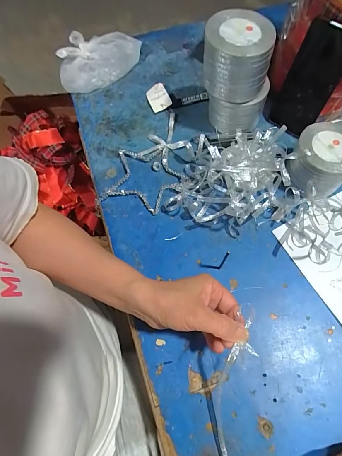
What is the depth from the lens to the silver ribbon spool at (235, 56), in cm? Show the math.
Edges: (239, 8), (239, 104)
Actual span across the view ≈ 14.2 cm
Apparent span = 104 − 8 = 96 px
Focal length ≈ 280 px
Depth = focal length × actual span / apparent span = 280 × 14.2 / 96 = 41.4 cm
